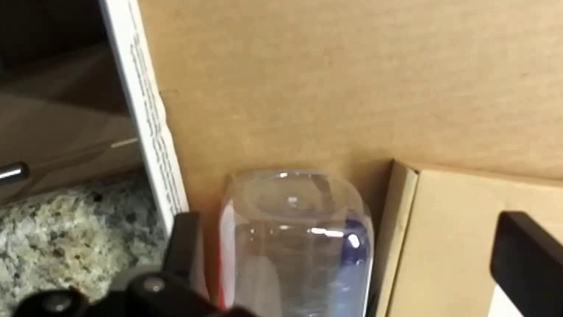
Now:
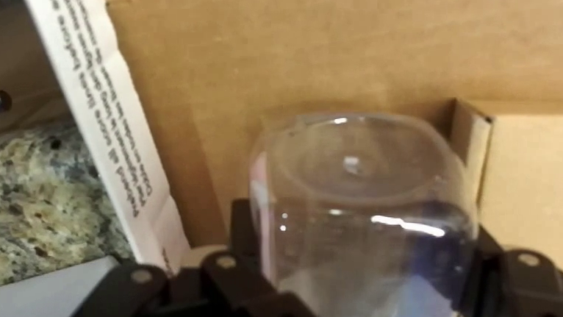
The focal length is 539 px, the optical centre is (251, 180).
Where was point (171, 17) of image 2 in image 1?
[205, 102]
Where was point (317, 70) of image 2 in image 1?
[305, 138]
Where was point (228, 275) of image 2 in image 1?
on the gripper
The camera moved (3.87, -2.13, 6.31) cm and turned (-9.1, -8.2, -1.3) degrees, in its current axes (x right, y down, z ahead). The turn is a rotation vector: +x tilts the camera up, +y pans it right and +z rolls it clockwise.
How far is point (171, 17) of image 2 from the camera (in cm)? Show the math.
Same point in image 1: (205, 102)
Lens distortion: small
Without the rotation = (205, 102) rotated by (9.1, 8.2, 1.3) degrees = (285, 12)
Disparity in x = 285 - 171 = 114 px
Pixels from centre = 285 - 251 = 34 px
Depth = (focal length * move right - pixels from centre * move ahead) / disparity = (539 * 3.87 - 34 * 6.31) / 114 = (2085.93 - 214.54) / 114 = 1871.39 / 114 = 16.4 cm
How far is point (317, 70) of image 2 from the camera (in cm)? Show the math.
Same point in image 1: (305, 138)
Lens distortion: small
Without the rotation = (305, 138) rotated by (9.1, 8.2, 1.3) degrees = (389, 50)
Disparity in x = 389 - 317 = 72 px
Pixels from centre = 389 - 251 = 138 px
Depth = (focal length * move right - pixels from centre * move ahead) / disparity = (539 * 3.87 - 138 * 6.31) / 72 = (2085.93 - 870.78) / 72 = 1215.15 / 72 = 16.9 cm
